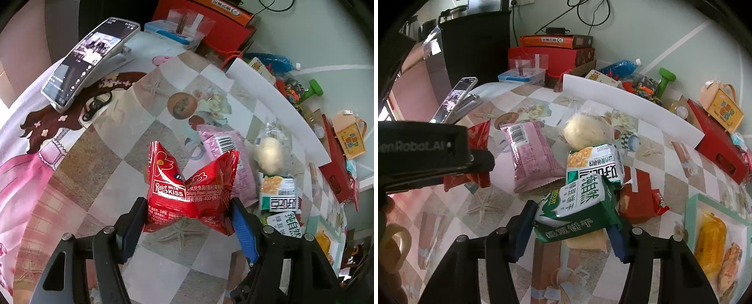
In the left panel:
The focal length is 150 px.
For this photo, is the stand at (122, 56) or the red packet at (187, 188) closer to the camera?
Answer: The red packet
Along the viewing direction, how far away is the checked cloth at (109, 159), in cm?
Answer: 14.1 cm
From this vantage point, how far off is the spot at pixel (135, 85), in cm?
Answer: 16.1 cm
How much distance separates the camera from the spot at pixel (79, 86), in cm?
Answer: 14.2 cm
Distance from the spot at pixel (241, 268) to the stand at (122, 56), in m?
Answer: 0.373 m
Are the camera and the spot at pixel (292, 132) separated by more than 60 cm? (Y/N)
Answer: N
